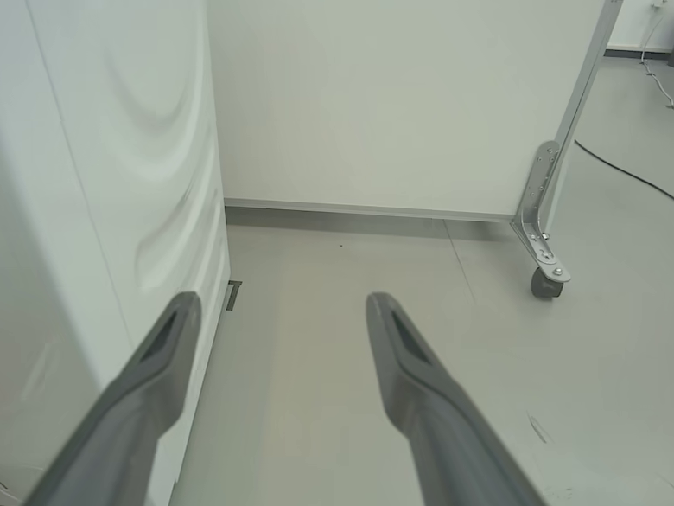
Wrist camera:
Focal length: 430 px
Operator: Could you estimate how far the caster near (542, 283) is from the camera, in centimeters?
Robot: Roughly 78 cm from the viewpoint.
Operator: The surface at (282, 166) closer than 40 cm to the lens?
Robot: Nope
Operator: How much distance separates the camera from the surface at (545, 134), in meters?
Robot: Around 0.81 m.
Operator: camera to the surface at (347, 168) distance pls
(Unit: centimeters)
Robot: About 82 cm.
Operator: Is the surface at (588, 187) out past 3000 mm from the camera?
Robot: Nope
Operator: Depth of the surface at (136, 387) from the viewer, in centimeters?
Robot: The camera is 7 cm from the surface at (136, 387).
